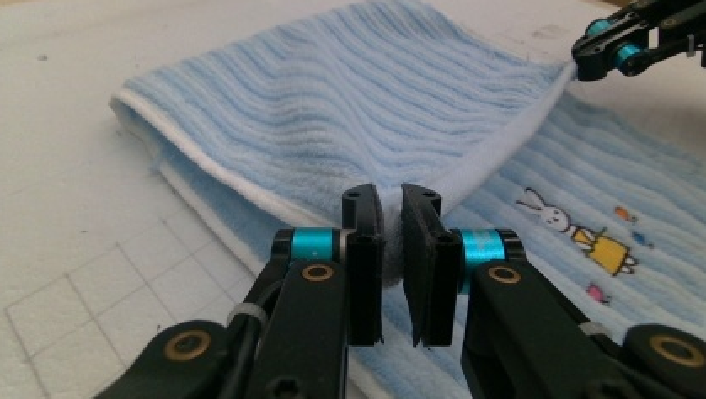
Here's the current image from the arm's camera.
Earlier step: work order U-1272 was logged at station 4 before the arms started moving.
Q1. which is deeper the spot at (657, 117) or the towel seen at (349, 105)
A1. spot at (657, 117)

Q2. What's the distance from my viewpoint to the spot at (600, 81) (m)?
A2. 0.308

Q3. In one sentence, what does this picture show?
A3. Black robot grippers with teal parts are handling a partly folded, light blue striped towel with an embroidered rabbit on a white surface.

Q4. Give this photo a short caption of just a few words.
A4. Robot grippers folding a striped cloth

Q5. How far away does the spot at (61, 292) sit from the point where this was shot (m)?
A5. 0.134

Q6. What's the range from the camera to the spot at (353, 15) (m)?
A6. 0.284

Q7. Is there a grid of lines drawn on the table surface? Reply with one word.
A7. Yes

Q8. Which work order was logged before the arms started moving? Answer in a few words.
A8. Work order U-1272

